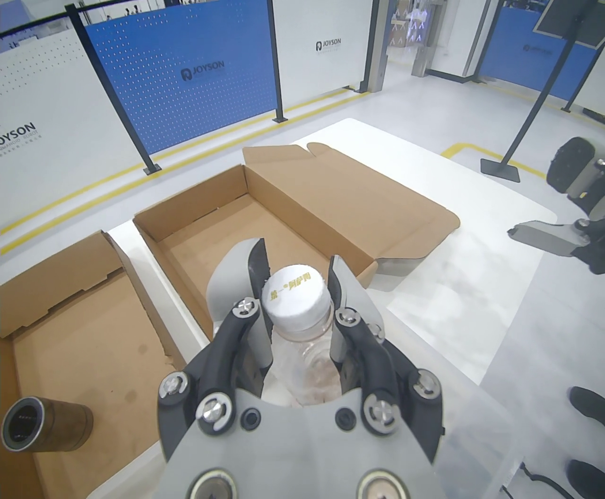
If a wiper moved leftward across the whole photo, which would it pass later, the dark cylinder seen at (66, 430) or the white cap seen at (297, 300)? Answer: the dark cylinder
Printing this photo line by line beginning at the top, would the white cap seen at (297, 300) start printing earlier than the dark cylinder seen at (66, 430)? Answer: yes
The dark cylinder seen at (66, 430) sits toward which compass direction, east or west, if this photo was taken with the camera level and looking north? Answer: west
